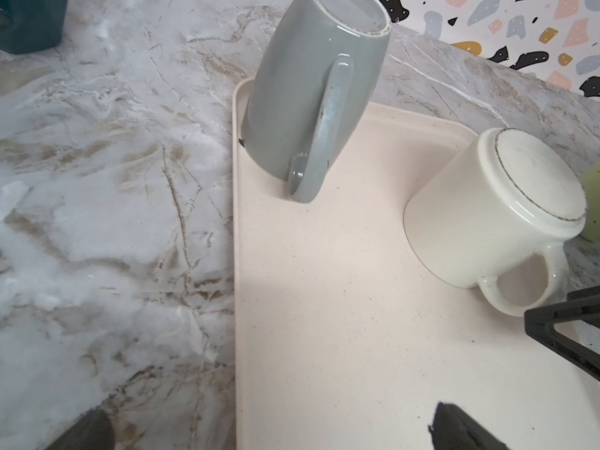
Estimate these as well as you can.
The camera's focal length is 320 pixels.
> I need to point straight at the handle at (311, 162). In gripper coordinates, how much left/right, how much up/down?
right by 2.1 centimetres, up by 4.1 centimetres
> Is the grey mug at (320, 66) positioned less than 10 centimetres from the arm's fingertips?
nope
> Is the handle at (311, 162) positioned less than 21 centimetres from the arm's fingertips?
yep
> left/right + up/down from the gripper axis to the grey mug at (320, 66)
right by 2.5 centimetres, up by 8.8 centimetres
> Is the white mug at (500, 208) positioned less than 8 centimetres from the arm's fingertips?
nope
